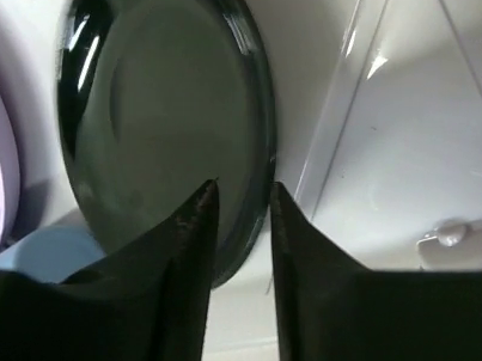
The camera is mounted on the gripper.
[request] To spot the blue cup near the end of an edge-to-edge sweep of the photo, should the sweep begin at the left or right edge?
[reply] right
[request] After flipping this image so top swaps with bottom, is the blue cup on the left or right?
[reply] left
[request] If you cut the photo in half but wanted to keep the part of the black plate located at (168, 104), which half would you throw away, left or right?
[reply] right
